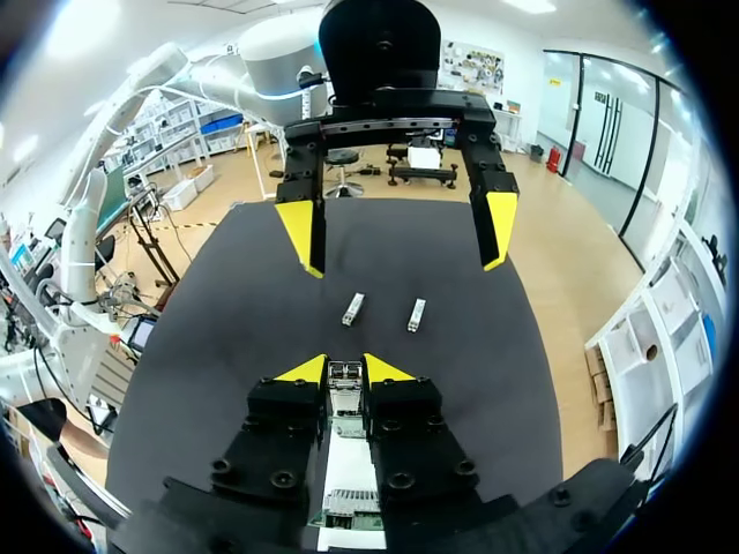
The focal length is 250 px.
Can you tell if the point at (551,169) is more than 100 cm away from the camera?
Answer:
Yes.
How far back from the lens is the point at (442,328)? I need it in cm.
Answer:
33.3 cm.
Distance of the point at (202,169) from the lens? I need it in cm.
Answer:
262.6 cm.
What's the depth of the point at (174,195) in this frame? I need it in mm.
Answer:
2214 mm.
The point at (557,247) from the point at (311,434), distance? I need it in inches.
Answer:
91.2 in.
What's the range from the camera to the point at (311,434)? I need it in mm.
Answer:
71 mm.
